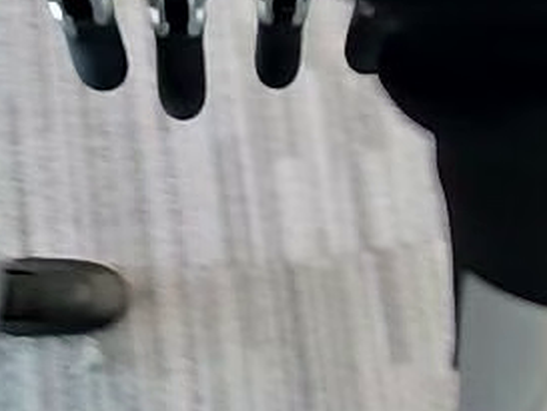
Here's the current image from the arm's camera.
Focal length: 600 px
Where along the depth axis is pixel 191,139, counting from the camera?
Maybe 586 millimetres.

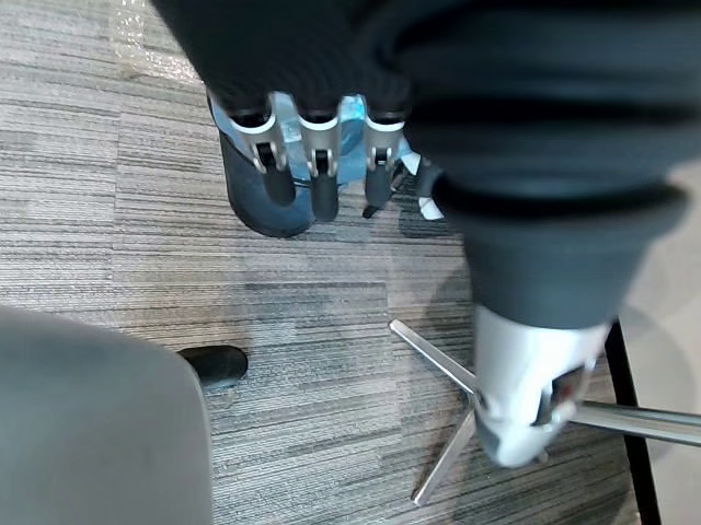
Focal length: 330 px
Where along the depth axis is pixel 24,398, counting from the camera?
Maybe 87 millimetres.

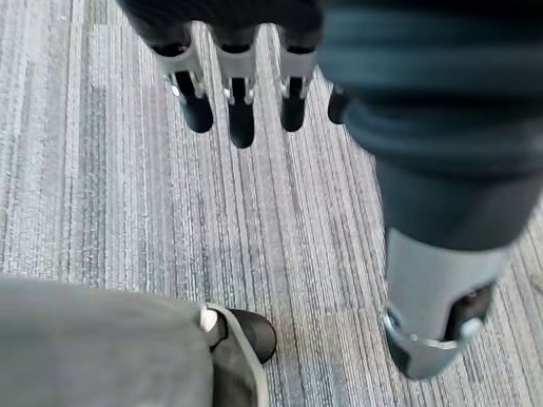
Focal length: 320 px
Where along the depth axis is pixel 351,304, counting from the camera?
Maybe 427 millimetres.

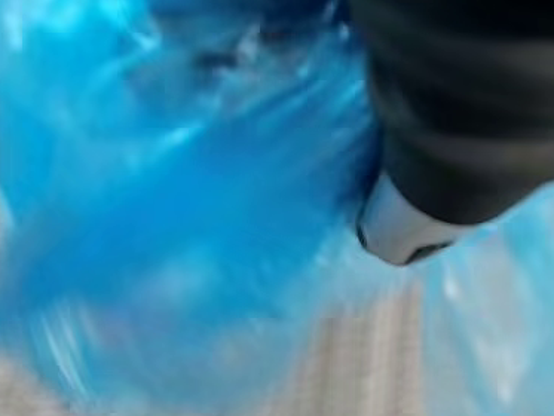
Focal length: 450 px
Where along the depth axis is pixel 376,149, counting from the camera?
Maybe 106 millimetres.

